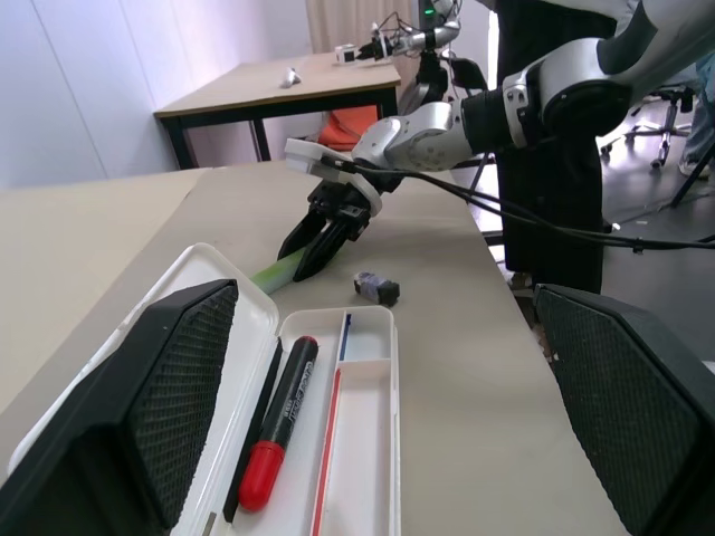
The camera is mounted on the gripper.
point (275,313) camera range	31.5 centimetres.
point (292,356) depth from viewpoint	27.2 centimetres.
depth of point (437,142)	38.8 centimetres.
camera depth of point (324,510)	20.9 centimetres.
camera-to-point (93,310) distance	39.3 centimetres.
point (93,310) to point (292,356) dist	23.4 centimetres.
